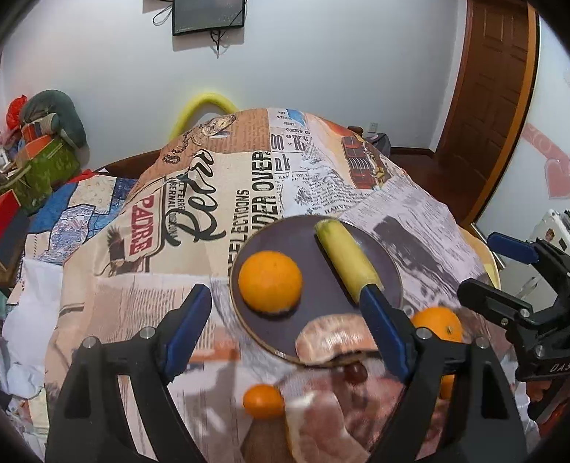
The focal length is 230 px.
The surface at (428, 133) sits 1.827 m from the camera.
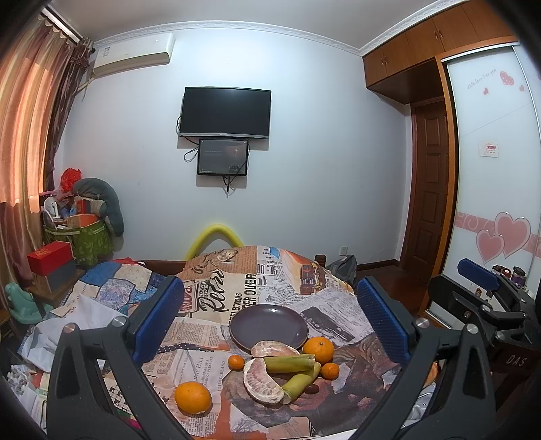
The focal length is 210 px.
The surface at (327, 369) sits 0.318 m from the camera.
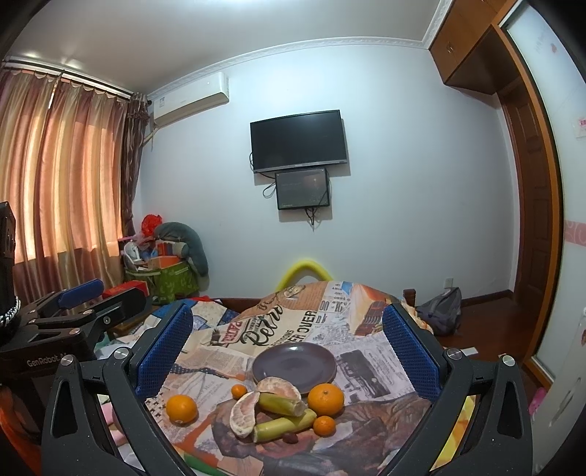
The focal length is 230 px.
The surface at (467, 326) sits 1.301 m from the camera.
